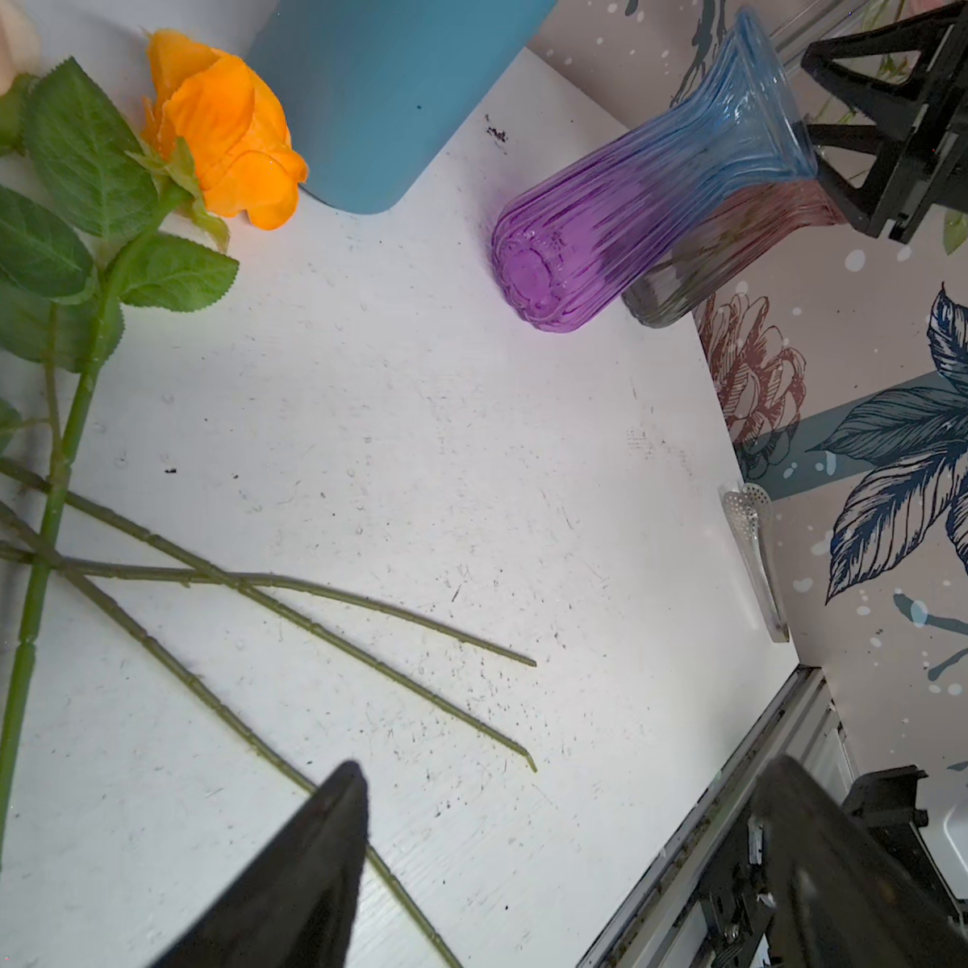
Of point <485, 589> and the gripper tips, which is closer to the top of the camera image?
Point <485, 589> is closer to the top edge than the gripper tips.

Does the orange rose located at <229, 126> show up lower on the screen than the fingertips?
No.

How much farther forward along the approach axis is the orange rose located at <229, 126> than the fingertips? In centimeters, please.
21.2 centimeters from the fingertips.

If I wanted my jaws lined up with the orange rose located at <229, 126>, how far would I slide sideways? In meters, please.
From here, 0.141 meters to the left.

